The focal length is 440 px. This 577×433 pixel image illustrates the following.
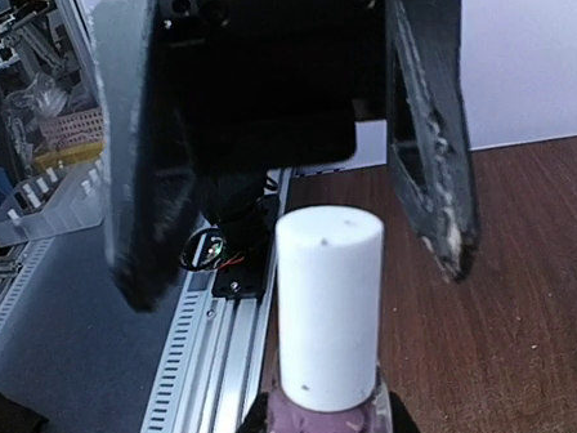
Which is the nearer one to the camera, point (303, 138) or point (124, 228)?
point (124, 228)

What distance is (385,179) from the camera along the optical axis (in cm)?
65.8

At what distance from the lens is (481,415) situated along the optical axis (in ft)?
1.155

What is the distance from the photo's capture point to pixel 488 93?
63.9cm

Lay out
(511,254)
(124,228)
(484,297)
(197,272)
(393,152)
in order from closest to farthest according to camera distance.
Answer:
(124,228) → (393,152) → (484,297) → (511,254) → (197,272)

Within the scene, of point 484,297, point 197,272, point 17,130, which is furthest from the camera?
point 17,130

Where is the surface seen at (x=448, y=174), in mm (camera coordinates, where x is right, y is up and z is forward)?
(28, 7, 73)

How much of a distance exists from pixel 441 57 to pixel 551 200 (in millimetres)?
555

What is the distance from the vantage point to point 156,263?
0.282 ft

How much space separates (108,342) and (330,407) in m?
0.551

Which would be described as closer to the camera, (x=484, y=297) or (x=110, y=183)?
(x=110, y=183)

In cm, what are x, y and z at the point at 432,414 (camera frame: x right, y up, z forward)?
(13.1, -18.9, 37.0)

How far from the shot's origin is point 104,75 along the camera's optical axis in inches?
3.47

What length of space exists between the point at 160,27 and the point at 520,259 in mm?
491

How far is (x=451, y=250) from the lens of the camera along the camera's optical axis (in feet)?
0.241

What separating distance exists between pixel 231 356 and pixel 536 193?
0.457 metres

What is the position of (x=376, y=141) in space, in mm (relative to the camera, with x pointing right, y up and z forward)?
(142, 121, 690)

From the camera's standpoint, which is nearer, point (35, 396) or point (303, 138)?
point (303, 138)

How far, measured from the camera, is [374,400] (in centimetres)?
6.7

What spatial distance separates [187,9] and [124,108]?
0.050m

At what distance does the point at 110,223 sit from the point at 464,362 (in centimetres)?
41.2

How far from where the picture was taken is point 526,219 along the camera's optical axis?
515mm

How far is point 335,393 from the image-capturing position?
0.203ft
